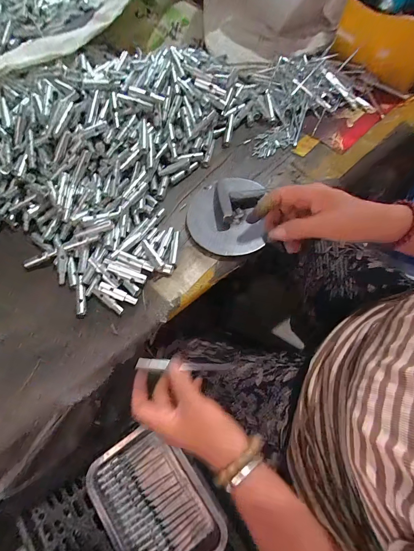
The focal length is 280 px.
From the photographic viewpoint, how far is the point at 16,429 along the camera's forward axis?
1.057 ft

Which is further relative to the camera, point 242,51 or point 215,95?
point 242,51

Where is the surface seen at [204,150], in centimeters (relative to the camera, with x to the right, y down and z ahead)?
(-0.4, -19.7, 44.8)

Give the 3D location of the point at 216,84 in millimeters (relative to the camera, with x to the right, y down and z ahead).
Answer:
(15, -305, 455)

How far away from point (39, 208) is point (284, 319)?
77.0 centimetres

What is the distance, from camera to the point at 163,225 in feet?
1.321

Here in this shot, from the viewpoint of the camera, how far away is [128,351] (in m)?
0.347

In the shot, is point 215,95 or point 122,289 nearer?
point 122,289

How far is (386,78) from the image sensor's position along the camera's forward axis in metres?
0.483

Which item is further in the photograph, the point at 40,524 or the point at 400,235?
the point at 40,524

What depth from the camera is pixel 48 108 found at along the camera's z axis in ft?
1.288

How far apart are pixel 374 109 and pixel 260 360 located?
470 millimetres

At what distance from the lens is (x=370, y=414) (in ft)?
0.893

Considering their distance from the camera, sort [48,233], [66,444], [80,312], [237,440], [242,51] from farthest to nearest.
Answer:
1. [66,444]
2. [242,51]
3. [48,233]
4. [80,312]
5. [237,440]

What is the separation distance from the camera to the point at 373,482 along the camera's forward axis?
24.4cm

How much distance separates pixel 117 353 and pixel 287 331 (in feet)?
2.333

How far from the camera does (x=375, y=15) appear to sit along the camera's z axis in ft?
1.396

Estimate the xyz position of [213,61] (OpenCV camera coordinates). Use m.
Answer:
(0.011, -0.354, 0.470)

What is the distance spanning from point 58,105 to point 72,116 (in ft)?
0.073

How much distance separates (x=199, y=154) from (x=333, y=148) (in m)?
0.214

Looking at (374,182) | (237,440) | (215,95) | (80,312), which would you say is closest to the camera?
(237,440)

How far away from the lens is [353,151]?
0.447 m

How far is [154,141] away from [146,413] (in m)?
0.377
